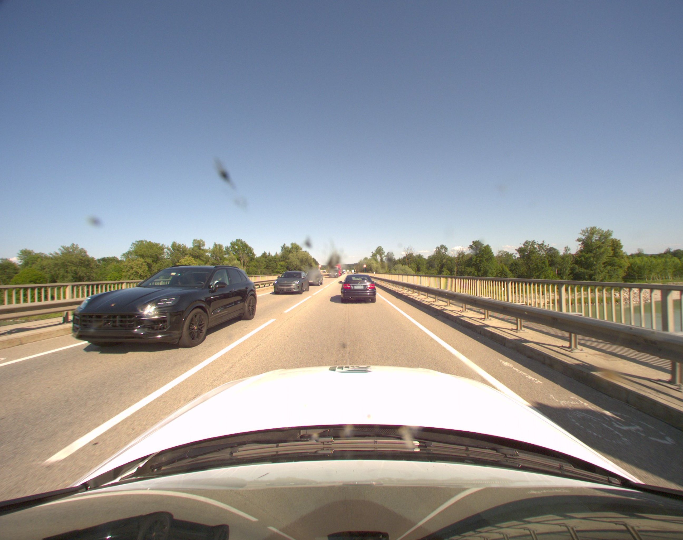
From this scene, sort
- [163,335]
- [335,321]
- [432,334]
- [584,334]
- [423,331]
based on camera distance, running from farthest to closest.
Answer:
[335,321]
[423,331]
[432,334]
[163,335]
[584,334]

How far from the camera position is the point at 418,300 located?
39.9 ft

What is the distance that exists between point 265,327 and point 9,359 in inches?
179

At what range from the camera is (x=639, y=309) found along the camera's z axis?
13.8ft

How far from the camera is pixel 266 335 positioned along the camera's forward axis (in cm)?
623

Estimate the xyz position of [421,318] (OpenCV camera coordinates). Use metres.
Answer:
(2.43, 1.61, 8.26)

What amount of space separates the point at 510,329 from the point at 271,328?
5.93 meters

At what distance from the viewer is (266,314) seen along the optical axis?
9442mm

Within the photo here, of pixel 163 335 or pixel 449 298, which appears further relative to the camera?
pixel 449 298

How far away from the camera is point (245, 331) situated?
264 inches

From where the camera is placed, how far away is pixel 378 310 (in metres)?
10.3

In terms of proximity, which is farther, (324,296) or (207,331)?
(324,296)

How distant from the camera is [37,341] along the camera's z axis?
5.60 meters

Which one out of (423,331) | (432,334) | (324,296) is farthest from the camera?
(324,296)

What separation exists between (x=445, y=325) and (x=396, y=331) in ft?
5.41

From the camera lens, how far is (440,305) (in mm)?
10082

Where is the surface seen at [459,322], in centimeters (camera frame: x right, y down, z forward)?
(321, 151, 728)

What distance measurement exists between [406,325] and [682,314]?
486 cm

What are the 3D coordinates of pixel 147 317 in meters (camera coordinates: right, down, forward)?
(-3.55, 0.86, 4.55)

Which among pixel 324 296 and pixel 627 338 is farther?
pixel 324 296

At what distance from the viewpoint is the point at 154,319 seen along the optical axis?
468cm

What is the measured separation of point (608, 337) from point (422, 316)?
5411mm

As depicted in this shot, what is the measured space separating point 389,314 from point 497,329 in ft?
12.0
